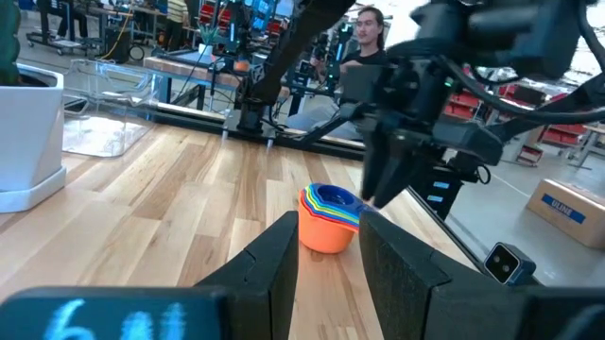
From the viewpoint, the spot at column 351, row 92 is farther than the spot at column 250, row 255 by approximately 216 millimeters.
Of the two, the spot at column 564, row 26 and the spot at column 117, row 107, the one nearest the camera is the spot at column 564, row 26.
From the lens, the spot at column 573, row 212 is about 3048 millimeters away.
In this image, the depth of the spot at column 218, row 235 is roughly 381 millimeters.
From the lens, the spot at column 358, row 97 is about 276 millimeters away.
